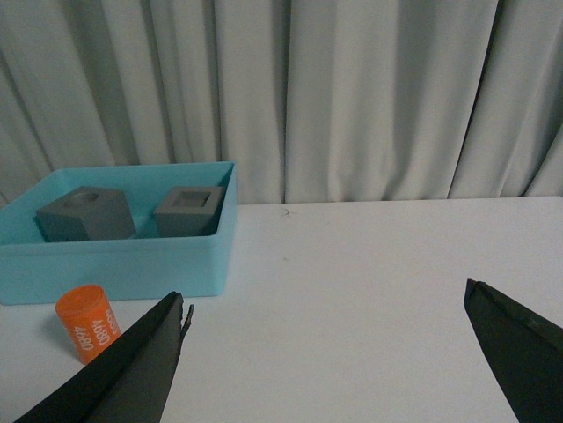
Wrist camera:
The axial distance from the jaws to the orange cylinder at 86,323 is seven inches.
Measured sideways from the fingers, the position of the orange cylinder at 86,323 is eight inches to the left.
According to the wrist camera, the orange cylinder at 86,323 sits relative to the claw's center line at eight inches down.
